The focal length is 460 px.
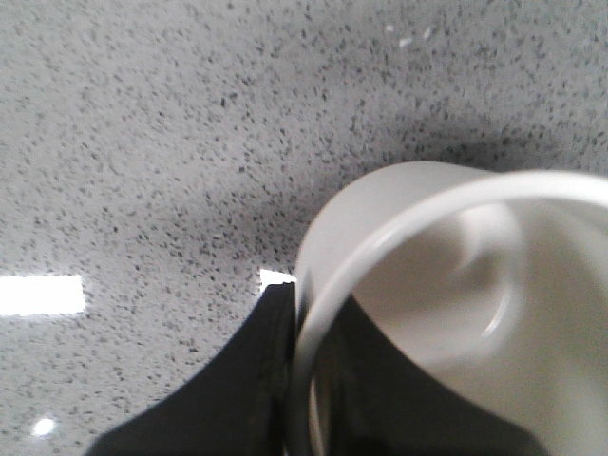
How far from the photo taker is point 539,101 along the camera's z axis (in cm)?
17.5

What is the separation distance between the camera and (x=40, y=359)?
0.22 m

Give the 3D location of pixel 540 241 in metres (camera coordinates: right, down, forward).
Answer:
(0.081, 0.012, 0.161)

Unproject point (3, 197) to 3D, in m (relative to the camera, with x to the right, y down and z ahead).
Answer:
(-0.138, -0.004, 0.216)

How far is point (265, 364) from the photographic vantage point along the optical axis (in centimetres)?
8.0

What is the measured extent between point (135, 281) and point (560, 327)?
16.8cm

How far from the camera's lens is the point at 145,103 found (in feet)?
0.66

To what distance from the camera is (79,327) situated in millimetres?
213

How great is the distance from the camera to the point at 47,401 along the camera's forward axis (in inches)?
8.58

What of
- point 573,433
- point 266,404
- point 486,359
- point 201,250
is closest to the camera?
point 266,404

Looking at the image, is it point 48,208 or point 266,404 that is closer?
point 266,404

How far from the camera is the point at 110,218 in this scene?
0.21m

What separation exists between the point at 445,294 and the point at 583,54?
0.10 meters

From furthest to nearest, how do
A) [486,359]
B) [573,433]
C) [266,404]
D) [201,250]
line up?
[201,250]
[486,359]
[573,433]
[266,404]

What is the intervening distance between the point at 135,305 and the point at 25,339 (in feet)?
0.19

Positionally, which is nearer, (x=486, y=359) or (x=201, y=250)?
(x=486, y=359)

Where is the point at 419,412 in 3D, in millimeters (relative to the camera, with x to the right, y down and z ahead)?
(16, 29, 66)

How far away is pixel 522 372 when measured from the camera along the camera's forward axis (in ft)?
0.54

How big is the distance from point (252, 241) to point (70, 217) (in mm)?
84

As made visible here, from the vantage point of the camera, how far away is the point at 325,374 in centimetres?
9.4

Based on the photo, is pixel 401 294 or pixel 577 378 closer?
pixel 577 378

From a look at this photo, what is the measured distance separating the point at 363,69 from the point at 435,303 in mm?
97

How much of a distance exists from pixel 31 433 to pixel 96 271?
0.283 ft
